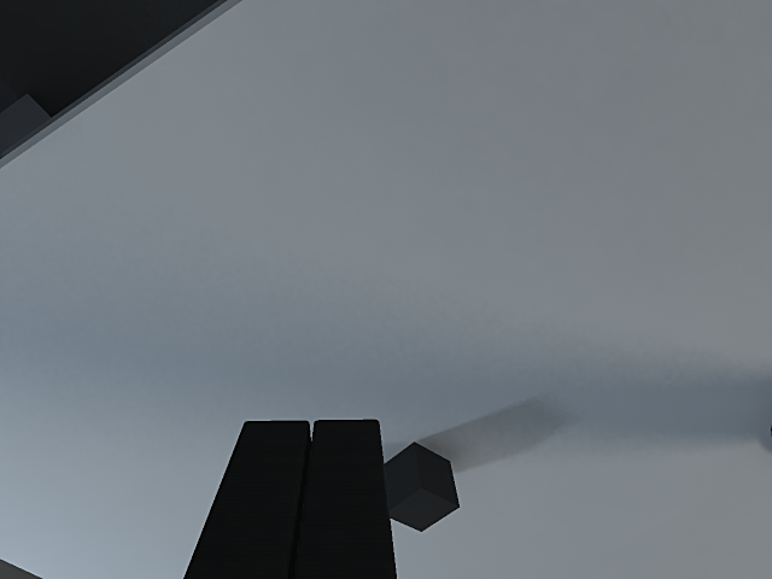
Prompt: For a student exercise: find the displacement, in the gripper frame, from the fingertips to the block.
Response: 3.0 cm to the right, 14.3 cm down, 11.8 cm forward.

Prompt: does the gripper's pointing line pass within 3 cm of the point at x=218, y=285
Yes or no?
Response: No.

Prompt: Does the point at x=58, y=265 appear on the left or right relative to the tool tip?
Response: Left.

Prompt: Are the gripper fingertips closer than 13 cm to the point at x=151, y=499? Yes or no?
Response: No.

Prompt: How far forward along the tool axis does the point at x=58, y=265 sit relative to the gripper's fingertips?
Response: Approximately 12.0 cm.

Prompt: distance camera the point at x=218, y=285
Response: Approximately 21.5 cm.

